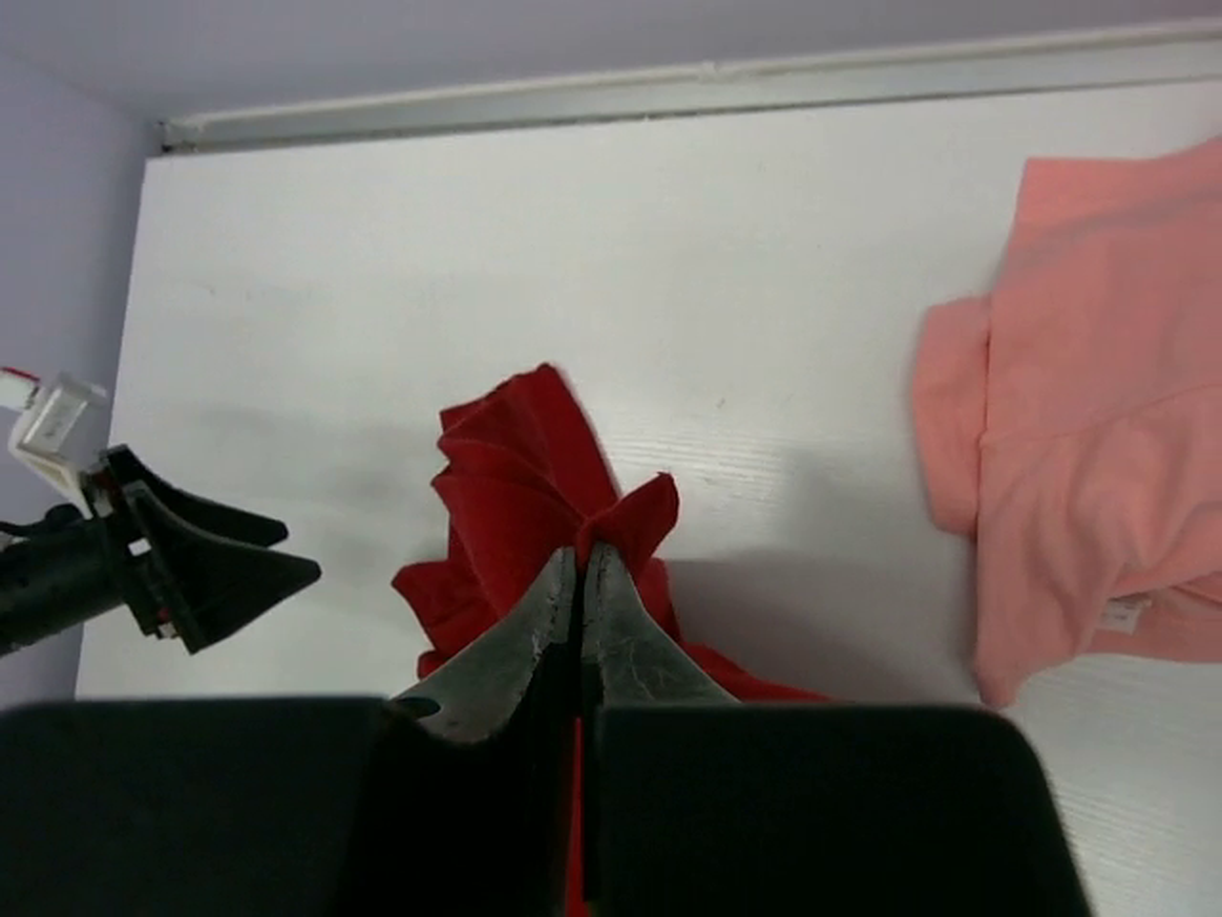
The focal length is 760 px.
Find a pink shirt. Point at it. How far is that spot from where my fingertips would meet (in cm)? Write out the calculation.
Where the fingertips would meet: at (588, 562), depth ≈ 14.9 cm
Pink shirt: at (1089, 440), depth ≈ 37.2 cm
Ahead = object depth − fingertip depth = 37.2 − 14.9 = 22.3 cm
Right of the fingertips ≈ 24.1 cm
Down from the fingertips ≈ -3.1 cm
Distance = √(ahead² + right² + down²) = √(22.3² + 24.1² + (-3.1)²) = 33.0 cm
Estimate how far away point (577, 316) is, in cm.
54.0
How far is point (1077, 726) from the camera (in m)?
0.395
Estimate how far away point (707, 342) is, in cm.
49.8
